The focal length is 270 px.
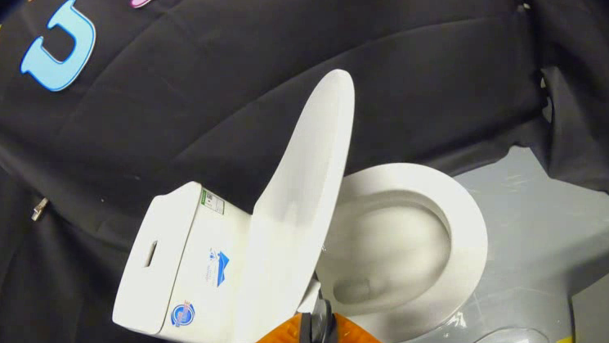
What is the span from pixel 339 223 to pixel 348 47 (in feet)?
1.65

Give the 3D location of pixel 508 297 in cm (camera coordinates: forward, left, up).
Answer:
(51.7, -58.8, -38.3)

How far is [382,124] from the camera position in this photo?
2.569ft

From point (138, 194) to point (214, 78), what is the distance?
1.889 feet

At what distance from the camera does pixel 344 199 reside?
56.5 centimetres

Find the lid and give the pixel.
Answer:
(299,209)

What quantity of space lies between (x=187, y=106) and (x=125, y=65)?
245mm

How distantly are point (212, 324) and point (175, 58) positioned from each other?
27.56 inches

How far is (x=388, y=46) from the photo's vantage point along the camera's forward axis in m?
0.60

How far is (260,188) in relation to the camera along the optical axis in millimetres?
921

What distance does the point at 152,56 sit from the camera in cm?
55.7

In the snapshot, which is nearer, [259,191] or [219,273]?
[219,273]

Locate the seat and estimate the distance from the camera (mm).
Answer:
[463, 242], 355 mm

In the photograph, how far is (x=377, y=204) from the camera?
22.03 inches

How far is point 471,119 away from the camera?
30.59 inches

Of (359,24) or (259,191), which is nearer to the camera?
(359,24)

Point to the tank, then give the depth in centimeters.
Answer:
(181,267), 42.9 centimeters

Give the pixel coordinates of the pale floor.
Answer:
(548,234)

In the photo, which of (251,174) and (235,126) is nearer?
(235,126)

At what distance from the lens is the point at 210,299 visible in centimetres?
43.4

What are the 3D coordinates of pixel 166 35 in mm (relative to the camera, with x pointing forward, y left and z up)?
(524, 343, 407)
